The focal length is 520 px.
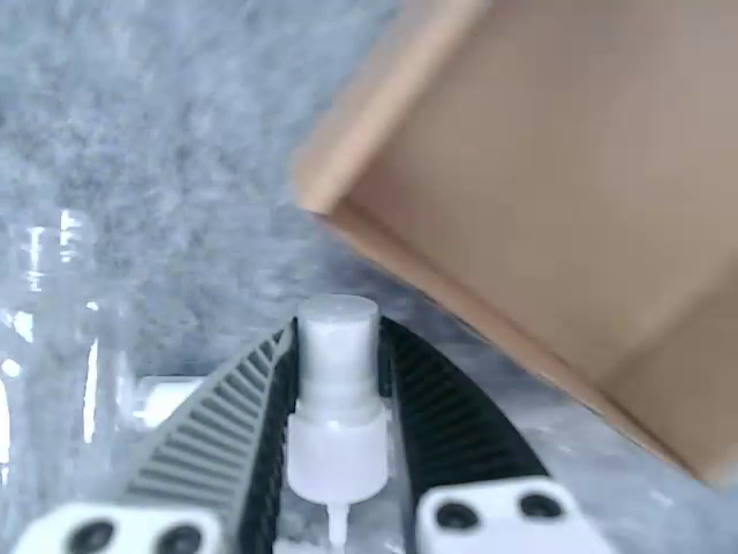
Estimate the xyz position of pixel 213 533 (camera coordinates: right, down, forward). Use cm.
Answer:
(-1.9, 3.4, 7.0)

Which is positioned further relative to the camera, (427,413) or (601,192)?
(601,192)

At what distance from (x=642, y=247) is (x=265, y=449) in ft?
0.413

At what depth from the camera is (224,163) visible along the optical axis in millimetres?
140

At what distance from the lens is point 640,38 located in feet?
0.426

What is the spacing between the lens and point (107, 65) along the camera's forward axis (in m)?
0.129

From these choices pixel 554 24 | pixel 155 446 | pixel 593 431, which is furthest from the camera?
pixel 593 431

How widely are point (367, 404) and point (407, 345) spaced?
1.8 centimetres

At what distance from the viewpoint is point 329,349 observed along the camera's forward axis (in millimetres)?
126

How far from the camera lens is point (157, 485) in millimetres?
81

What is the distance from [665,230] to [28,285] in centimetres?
18.7

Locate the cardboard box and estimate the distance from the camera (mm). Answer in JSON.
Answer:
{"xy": [554, 196], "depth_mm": 150}

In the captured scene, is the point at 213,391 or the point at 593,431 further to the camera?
the point at 593,431

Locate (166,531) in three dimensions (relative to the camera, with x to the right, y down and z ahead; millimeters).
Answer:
(-26, 34, 70)

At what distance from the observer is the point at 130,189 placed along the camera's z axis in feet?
0.468

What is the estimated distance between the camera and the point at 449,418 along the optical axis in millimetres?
99

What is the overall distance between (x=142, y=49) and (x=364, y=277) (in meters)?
0.082

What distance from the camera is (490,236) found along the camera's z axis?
6.07 inches
